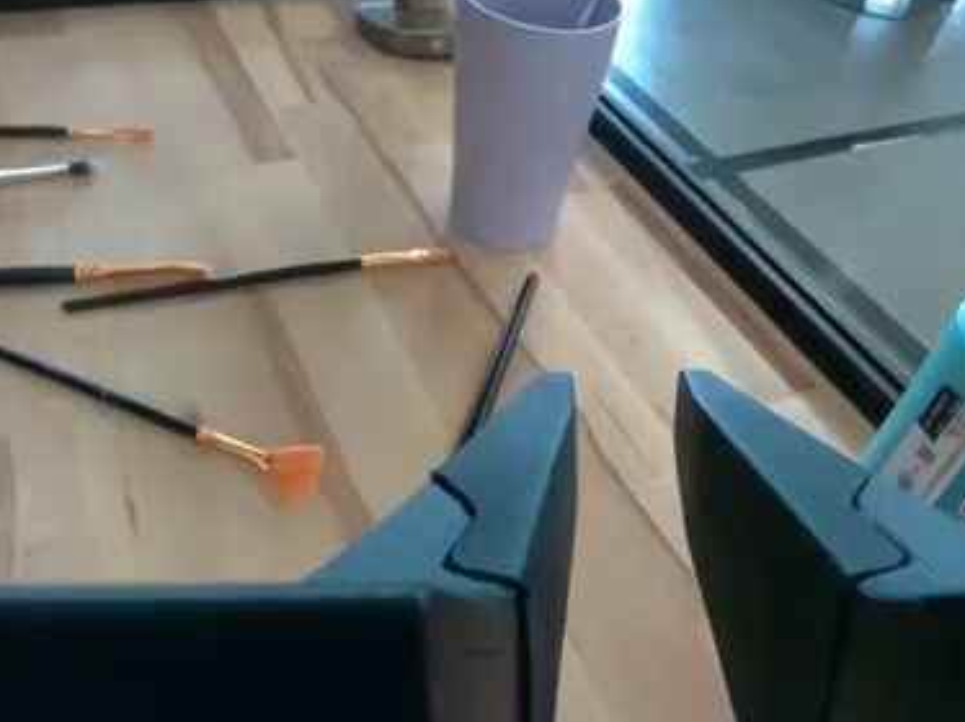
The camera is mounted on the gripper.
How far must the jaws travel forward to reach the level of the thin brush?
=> Approximately 24.8 centimeters.
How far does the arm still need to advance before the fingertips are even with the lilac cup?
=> Looks like 28.7 centimeters.
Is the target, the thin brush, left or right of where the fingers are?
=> That's left.
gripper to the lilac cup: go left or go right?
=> Pretty sure it's left.
